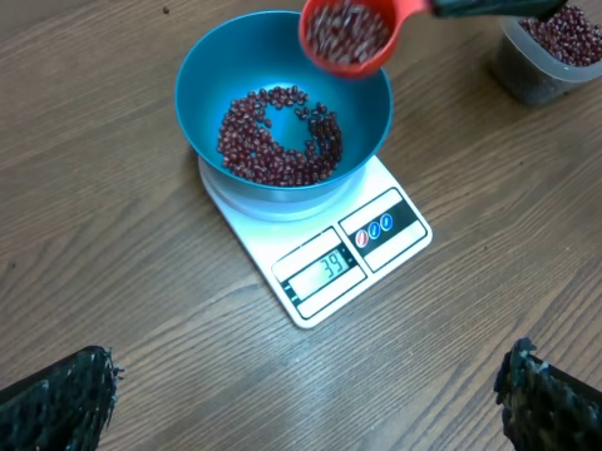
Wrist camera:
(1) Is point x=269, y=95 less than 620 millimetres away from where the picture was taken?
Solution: Yes.
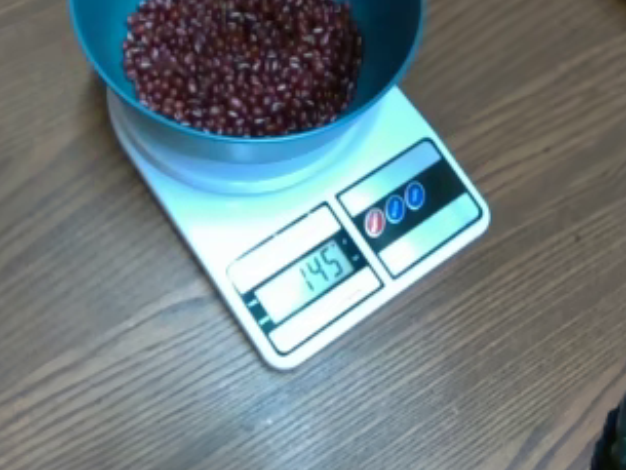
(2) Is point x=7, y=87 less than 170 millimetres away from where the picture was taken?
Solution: No.
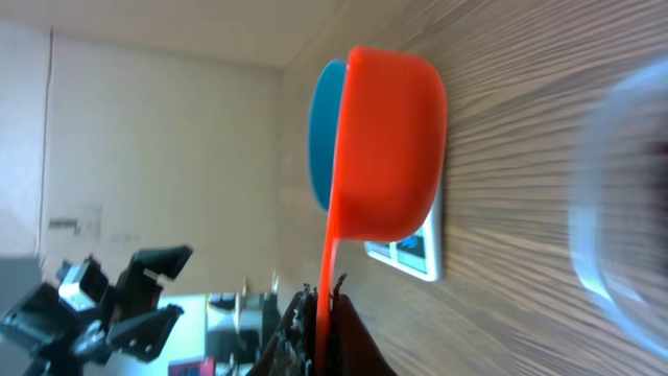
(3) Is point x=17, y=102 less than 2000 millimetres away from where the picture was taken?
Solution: Yes.
